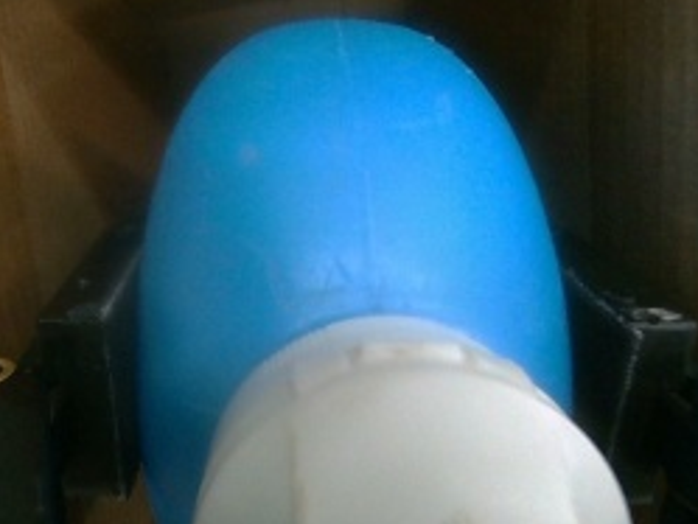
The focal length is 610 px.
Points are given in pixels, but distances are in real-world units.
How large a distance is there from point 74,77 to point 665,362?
0.11m

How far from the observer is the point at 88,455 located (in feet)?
0.24

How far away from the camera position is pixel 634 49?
8.7 cm

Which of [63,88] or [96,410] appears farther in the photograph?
[63,88]

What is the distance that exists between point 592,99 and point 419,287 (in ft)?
0.16

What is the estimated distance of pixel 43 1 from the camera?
0.10 m

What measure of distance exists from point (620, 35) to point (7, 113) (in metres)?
0.09

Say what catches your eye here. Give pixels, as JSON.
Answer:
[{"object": "rounded blue bottle", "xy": [354, 166]}, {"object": "white cap", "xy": [410, 460]}]

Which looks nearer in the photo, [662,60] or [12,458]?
[12,458]

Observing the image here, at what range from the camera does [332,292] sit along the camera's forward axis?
0.233 feet

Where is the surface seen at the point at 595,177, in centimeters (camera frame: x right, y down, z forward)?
(3.3, -1.2, 8.7)

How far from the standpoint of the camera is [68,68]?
0.11m

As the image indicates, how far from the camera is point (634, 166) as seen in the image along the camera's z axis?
0.09 m

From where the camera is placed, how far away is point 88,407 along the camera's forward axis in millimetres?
72

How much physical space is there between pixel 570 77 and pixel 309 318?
2.47 inches

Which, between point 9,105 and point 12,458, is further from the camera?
point 9,105

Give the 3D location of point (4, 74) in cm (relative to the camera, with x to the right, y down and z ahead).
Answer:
(-5.2, -2.8, 8.4)

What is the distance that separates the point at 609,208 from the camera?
85 mm
